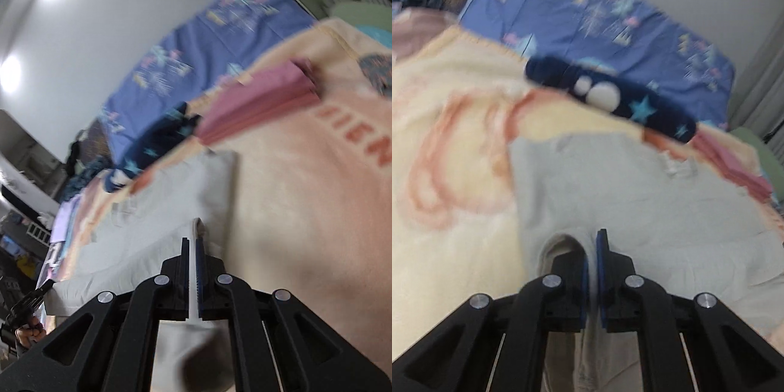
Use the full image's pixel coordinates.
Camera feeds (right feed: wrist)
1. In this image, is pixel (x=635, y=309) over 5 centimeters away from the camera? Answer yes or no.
Yes.
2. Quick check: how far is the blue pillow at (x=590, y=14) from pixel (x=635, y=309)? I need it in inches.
42.7
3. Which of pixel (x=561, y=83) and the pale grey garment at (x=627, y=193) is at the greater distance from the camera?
pixel (x=561, y=83)
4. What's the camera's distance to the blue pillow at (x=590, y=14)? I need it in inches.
30.9
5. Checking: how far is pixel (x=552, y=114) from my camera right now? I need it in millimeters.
325
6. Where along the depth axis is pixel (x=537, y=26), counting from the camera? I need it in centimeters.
75.4
